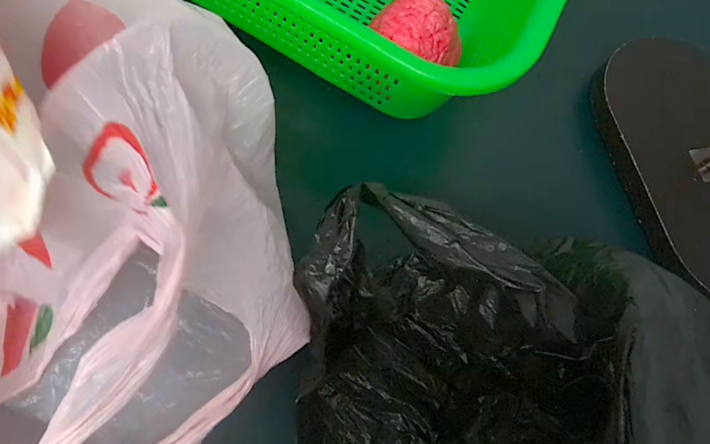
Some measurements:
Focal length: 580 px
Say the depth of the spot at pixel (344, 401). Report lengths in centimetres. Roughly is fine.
38 cm
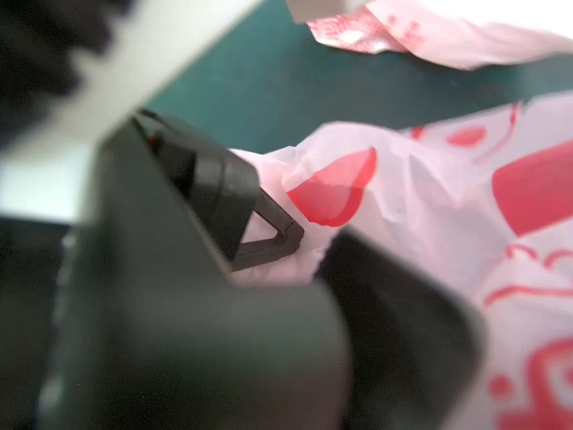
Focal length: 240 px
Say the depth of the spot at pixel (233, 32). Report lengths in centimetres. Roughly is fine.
21 cm
